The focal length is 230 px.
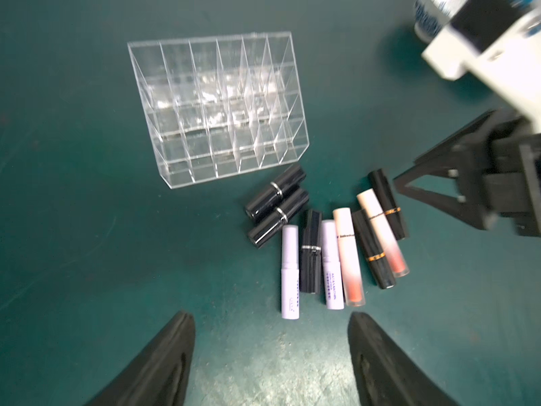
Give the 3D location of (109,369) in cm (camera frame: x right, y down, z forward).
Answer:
(-13.2, 12.8, 19.0)

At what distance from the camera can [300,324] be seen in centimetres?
22.6

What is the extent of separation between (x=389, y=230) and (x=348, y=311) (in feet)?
0.304

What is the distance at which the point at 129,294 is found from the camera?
0.671 ft

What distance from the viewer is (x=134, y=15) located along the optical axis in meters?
0.272

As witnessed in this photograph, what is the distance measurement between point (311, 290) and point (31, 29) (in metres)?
0.396

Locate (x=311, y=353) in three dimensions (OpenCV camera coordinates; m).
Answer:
(0.039, 0.135, 0.221)

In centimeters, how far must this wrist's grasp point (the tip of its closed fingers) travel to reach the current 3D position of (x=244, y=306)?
13.4

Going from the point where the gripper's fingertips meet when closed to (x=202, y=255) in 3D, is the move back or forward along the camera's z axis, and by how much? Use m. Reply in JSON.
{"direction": "forward", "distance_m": 0.127}

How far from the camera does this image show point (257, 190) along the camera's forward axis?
9.81 inches

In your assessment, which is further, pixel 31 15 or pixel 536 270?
pixel 536 270

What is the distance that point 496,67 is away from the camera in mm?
132

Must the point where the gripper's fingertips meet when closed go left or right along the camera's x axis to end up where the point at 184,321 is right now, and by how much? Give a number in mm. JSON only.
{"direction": "left", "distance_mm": 33}

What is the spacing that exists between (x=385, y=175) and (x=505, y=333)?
0.214 metres

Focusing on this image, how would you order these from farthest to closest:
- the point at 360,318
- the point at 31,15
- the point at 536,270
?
the point at 536,270 → the point at 31,15 → the point at 360,318

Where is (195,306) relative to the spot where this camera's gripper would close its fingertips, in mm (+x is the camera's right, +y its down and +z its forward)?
(-70, 41, 116)

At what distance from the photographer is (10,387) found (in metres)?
0.177

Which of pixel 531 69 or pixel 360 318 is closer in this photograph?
pixel 360 318

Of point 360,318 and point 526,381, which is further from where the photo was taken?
point 526,381

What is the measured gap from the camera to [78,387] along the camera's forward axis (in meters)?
0.184

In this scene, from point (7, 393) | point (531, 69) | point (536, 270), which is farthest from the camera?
point (536, 270)

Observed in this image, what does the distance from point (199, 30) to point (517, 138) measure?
32.9 cm

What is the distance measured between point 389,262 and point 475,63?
178 mm

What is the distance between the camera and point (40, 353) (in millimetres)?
185

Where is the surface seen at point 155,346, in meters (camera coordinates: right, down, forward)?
(-0.037, 0.043, 0.074)

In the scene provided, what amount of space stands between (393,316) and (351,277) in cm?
6.7

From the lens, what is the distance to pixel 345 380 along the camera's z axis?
0.725ft
